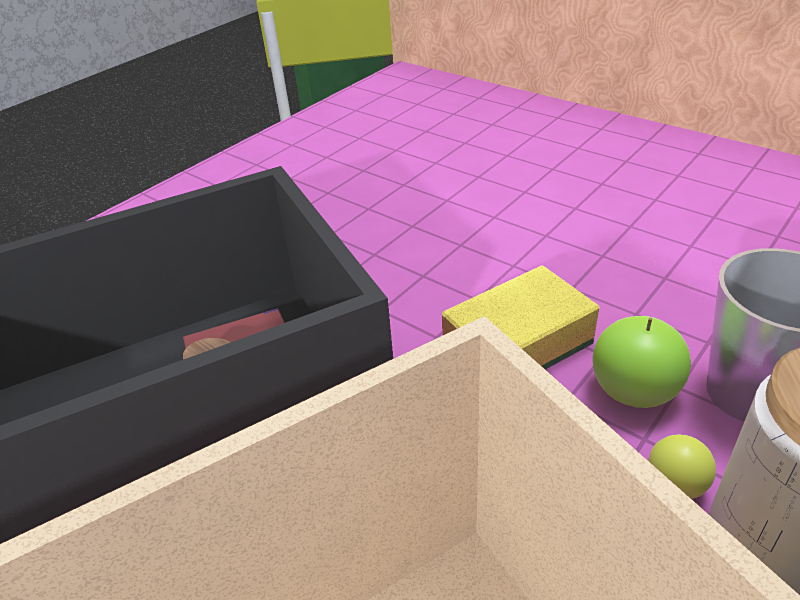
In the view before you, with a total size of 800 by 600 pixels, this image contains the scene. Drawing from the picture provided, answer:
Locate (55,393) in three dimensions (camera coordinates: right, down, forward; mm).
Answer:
(-272, 74, 537)

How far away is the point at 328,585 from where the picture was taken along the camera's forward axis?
1.187 ft

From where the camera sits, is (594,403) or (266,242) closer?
(594,403)

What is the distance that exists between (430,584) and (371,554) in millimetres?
53

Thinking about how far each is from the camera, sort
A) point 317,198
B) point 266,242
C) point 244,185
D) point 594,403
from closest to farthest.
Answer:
point 594,403, point 244,185, point 266,242, point 317,198

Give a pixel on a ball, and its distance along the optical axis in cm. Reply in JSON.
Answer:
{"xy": [685, 463], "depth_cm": 41.2}

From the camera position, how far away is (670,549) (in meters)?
0.249

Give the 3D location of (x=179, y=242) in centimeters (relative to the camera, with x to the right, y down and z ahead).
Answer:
(-17.6, -4.6, 54.4)

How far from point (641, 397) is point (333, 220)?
1.224 ft

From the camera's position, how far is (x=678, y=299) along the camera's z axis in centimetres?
58.3

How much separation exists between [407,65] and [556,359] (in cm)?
65.8

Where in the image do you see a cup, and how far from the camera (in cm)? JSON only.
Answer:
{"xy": [747, 333], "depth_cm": 42.8}

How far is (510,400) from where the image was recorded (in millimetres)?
314

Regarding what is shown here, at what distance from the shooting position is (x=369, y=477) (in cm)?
32.9

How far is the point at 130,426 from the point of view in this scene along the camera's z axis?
383 mm

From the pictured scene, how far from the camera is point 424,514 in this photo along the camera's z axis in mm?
376

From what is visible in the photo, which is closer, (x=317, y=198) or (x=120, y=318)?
(x=120, y=318)

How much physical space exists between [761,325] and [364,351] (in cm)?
24.5

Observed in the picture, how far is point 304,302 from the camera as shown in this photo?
1.989 feet
